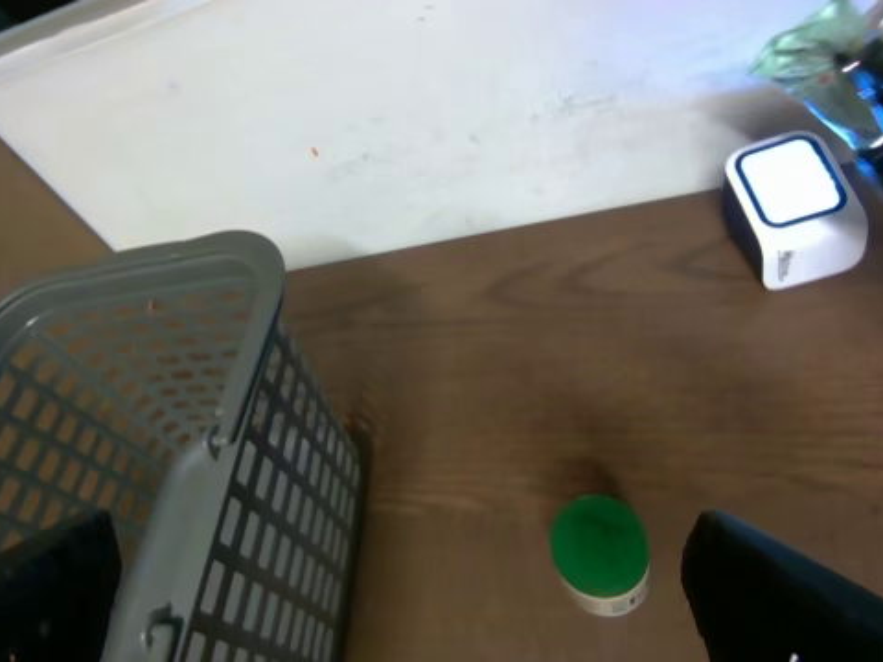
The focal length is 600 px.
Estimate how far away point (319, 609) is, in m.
0.448
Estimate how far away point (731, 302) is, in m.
0.572
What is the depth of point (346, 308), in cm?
74.7
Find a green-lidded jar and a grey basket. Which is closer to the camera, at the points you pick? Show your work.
Green-lidded jar: pixel (598, 534), depth ≈ 41.6 cm
Grey basket: pixel (124, 401), depth ≈ 57.9 cm
Comparison: 41.6 < 57.9
Answer: green-lidded jar
